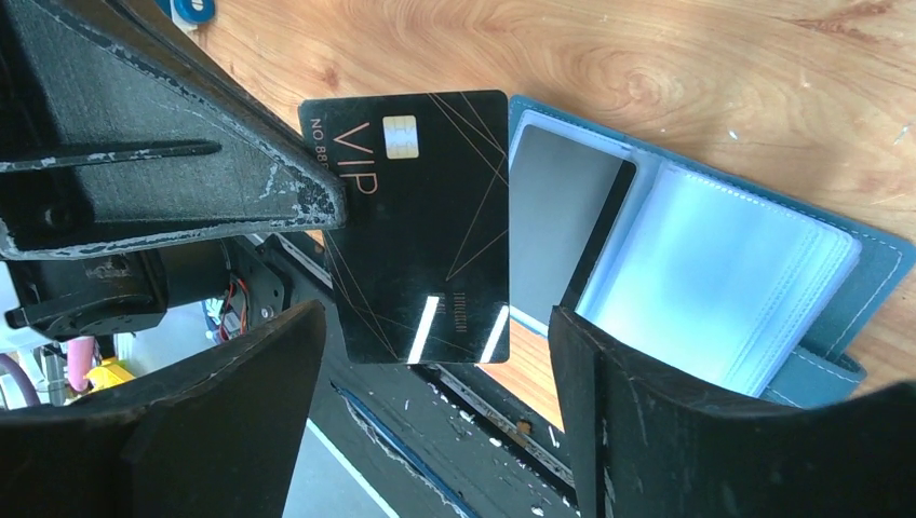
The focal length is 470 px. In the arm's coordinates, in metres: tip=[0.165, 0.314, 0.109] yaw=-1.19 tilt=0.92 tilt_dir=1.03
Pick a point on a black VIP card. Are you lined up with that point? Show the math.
Black VIP card: pixel (415, 148)
Where the gripper would land, going straight down: (435, 312)
Offset right in the picture ≈ 0.008 m (measured parallel to the ground, though from here the point appears left of the landing spot)
Offset up in the picture ≈ 0.051 m
Picture right, in the arm's axes = (cos(yaw), sin(yaw)) = (cos(-1.19), sin(-1.19)) = (0.372, -0.928)
Picture up, in the arm's axes = (-sin(yaw), cos(yaw)) = (0.928, 0.372)
Move = offset right × picture right + offset up × picture up = 0.008 × (0.372, -0.928) + 0.051 × (0.928, 0.372) = (0.050, 0.012) m
Target = tip + move = (0.165, 0.314) + (0.050, 0.012) = (0.215, 0.326) m
Distance to move = √(0.050² + 0.012²) = 0.051 m
Lined up (within 0.02 m)? 0.051 ≥ 0.02, so no
